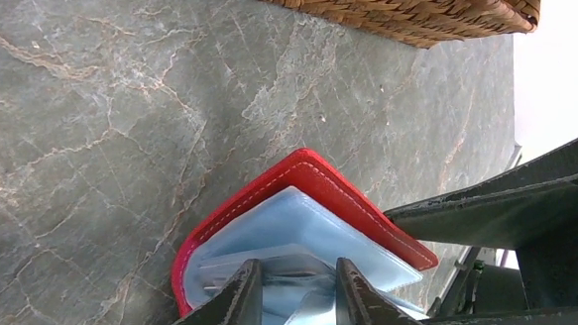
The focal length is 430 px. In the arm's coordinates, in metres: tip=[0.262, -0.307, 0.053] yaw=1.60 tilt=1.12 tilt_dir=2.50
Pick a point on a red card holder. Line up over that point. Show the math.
Red card holder: pixel (303, 171)
Where the gripper would land: (297, 266)
Gap right in the picture ≈ 0.000 m
Gap up in the picture ≈ 0.033 m
Picture right, in the arm's axes = (cos(yaw), sin(yaw)) = (cos(1.60), sin(1.60)) = (-0.029, 1.000)
Picture up, in the arm's axes = (-sin(yaw), cos(yaw)) = (-1.000, -0.029)
Move = gap right * picture right + gap up * picture up = 0.000 * (-0.029, 1.000) + 0.033 * (-1.000, -0.029) = (-0.033, -0.001) m
New position = tip + move = (0.262, -0.307) + (-0.033, -0.001) = (0.229, -0.308) m
Length of the move = sqrt((-0.033)^2 + (-0.001)^2) = 0.033 m
Lined up already (within 0.02 m)? 0.033 >= 0.02, so no
